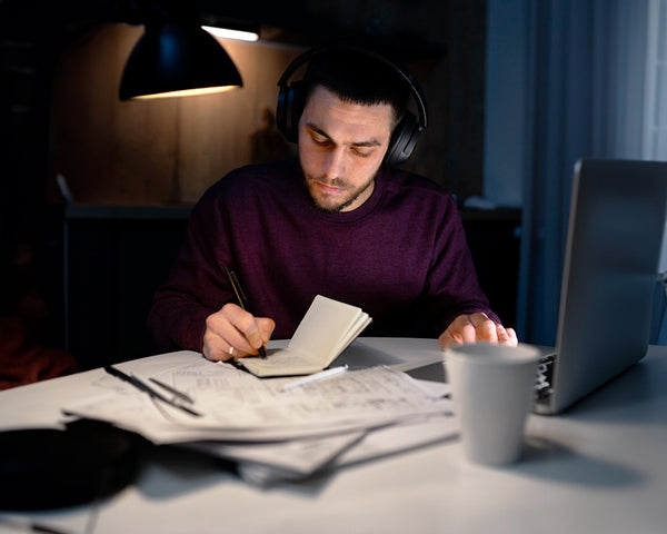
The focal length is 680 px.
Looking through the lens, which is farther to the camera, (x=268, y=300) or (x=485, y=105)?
(x=485, y=105)

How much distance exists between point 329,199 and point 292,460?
910 millimetres

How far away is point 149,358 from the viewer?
0.99 metres

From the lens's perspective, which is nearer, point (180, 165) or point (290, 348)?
point (290, 348)

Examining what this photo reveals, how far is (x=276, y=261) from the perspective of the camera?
1.45 meters

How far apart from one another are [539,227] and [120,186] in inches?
69.3

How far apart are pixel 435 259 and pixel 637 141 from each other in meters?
1.42

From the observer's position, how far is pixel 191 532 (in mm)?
472

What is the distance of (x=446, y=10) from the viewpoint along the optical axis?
3.20 m

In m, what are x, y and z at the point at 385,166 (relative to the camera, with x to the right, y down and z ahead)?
(0.11, -0.22, 1.48)

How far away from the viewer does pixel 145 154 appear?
112 inches

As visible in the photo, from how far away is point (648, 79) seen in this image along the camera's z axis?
2477 millimetres

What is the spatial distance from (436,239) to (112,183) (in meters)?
1.72

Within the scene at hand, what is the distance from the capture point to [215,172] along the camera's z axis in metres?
2.98

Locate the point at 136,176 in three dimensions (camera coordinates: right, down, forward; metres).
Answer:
(-0.82, -0.38, 2.83)

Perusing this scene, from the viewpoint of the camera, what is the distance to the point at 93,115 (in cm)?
271

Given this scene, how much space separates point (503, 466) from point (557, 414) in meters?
0.18

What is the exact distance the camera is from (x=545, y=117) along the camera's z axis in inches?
112

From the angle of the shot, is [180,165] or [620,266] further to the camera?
[180,165]

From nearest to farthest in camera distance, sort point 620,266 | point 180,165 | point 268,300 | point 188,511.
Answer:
point 188,511 → point 620,266 → point 268,300 → point 180,165

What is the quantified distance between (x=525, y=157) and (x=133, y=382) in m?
2.43

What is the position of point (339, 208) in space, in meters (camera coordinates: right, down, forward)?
(0.01, -0.12, 1.43)

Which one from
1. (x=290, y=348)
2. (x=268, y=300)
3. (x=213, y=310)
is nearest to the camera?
(x=290, y=348)
